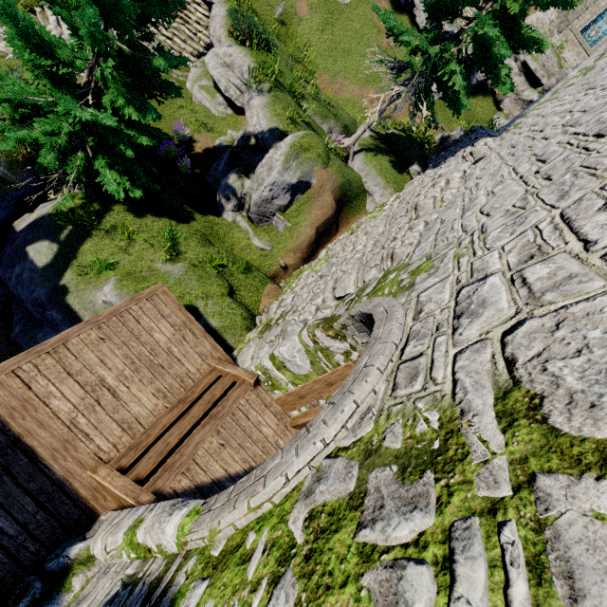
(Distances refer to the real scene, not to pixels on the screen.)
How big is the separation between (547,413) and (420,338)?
4.20 ft

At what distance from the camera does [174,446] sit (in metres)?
5.10

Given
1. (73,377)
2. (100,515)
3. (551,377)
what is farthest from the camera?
(73,377)

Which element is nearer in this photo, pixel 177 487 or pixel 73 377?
pixel 177 487

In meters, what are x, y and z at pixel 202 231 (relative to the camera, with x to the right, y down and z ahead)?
(-3.15, -2.23, 9.45)

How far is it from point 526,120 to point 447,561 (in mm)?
12196

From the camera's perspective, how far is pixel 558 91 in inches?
383

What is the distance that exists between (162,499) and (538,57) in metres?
30.0

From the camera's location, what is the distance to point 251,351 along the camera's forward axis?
262 inches

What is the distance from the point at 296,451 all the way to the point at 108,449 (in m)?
3.94

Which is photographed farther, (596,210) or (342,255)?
(342,255)

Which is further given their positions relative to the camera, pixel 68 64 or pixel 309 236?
pixel 309 236

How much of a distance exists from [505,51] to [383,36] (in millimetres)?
12456

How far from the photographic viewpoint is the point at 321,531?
150cm

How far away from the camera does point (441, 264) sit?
3.64m

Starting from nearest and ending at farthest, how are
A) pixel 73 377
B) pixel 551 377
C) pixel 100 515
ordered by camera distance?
1. pixel 551 377
2. pixel 100 515
3. pixel 73 377

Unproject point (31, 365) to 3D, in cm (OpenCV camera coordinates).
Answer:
(-396, 91, 442)

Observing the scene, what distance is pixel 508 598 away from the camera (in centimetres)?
82

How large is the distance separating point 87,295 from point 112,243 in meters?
1.51

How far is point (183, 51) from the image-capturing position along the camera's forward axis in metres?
14.0

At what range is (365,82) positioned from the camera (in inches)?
656

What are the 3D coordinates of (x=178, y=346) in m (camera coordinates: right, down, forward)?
(-2.46, 0.85, 5.98)

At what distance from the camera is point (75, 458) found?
4215 mm
